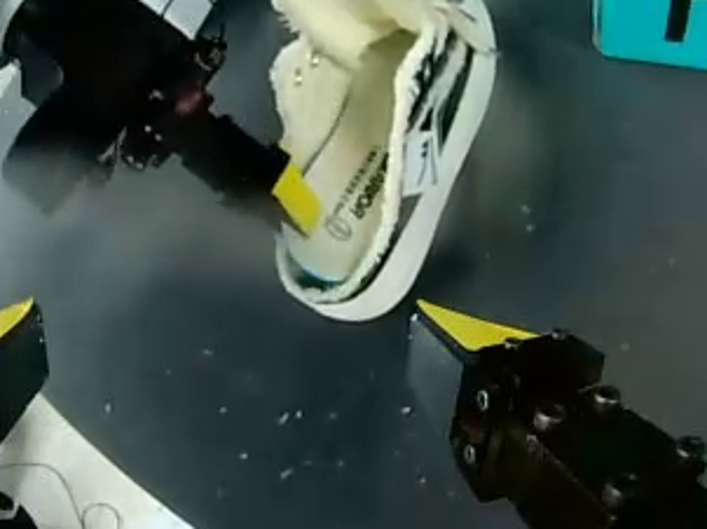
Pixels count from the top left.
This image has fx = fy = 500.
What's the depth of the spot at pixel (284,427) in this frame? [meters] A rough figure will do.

It's 0.30 m away.

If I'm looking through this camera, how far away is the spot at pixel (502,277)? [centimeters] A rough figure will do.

29 cm from the camera.

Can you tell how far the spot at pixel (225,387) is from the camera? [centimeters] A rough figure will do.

32 cm.

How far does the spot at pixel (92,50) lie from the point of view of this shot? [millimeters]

Somewhere near 187 mm.

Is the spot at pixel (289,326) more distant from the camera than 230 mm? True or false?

True

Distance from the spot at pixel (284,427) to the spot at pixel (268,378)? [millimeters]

I get 35 mm.

